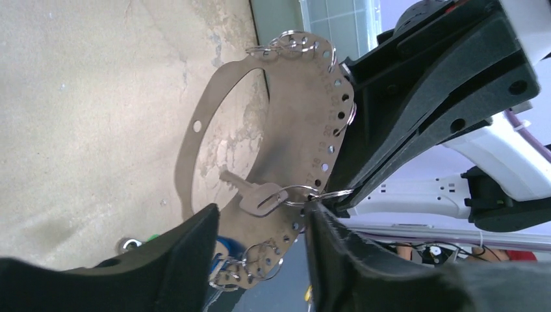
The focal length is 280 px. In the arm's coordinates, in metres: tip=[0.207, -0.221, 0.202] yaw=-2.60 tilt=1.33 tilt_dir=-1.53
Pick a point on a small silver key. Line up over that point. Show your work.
Small silver key: at (255, 193)
Going straight down, the gripper lands at: (64, 204)
Gap right in the image: about 0.017 m
Gap up in the image: about 0.007 m
Image right, in the arm's axes = (cos(yaw), sin(yaw)) = (cos(-2.60), sin(-2.60)) = (-0.857, -0.516)
Image up, in the arm's axes = (-sin(yaw), cos(yaw)) = (0.516, -0.857)
Move = gap right * image right + gap up * image up = 0.017 * (-0.857, -0.516) + 0.007 * (0.516, -0.857) = (-0.011, -0.015) m
Target = tip + move = (0.207, -0.221) + (-0.011, -0.015) = (0.196, -0.236) m
Length of the move = sqrt((-0.011)^2 + (-0.015)^2) = 0.019 m
Lined up before the move (within 0.02 m)? 0.019 < 0.02, so yes
